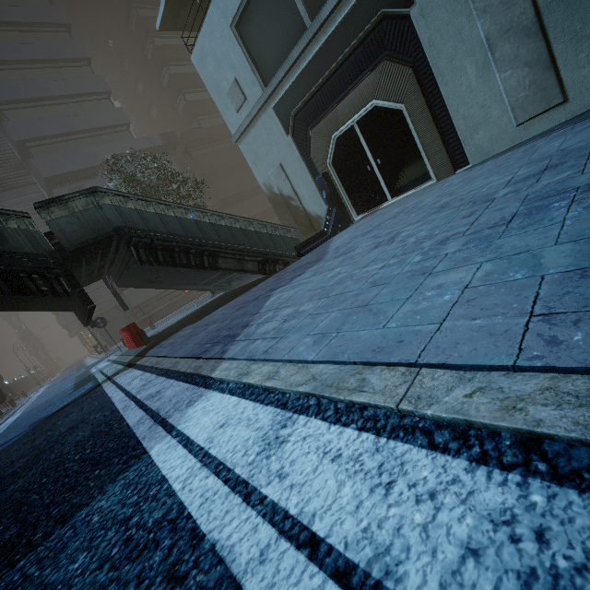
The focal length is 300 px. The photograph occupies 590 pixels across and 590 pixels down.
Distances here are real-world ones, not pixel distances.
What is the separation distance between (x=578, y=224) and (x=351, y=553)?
2.34 metres

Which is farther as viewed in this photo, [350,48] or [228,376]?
[350,48]

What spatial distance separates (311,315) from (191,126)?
3841 cm

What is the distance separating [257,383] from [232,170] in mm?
35871

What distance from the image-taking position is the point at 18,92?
75.3ft

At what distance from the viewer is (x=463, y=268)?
2240mm

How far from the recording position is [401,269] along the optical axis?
3020 millimetres

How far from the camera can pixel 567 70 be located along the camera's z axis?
6562 mm

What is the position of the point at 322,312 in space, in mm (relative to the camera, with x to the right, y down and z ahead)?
(286, 179, 3102)

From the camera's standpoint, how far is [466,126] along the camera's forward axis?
8.25m

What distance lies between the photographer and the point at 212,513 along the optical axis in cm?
134

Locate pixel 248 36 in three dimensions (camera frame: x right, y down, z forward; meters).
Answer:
(-1.81, -10.07, 11.48)

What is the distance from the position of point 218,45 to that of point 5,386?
3529 centimetres

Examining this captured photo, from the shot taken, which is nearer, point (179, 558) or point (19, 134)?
point (179, 558)

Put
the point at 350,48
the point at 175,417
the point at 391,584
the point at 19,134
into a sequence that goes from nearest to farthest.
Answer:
the point at 391,584 < the point at 175,417 < the point at 350,48 < the point at 19,134

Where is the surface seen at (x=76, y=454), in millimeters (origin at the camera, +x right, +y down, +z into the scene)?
(-2360, 1724, 3180)

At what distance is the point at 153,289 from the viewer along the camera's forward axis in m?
25.4

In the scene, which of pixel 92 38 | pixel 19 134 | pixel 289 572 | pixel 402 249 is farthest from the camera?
pixel 92 38

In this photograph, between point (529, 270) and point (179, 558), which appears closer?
point (179, 558)

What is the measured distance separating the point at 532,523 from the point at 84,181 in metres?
32.0

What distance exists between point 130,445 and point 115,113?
110 feet

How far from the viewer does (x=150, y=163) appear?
46.9ft

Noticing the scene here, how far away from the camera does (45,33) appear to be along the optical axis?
24.9 meters
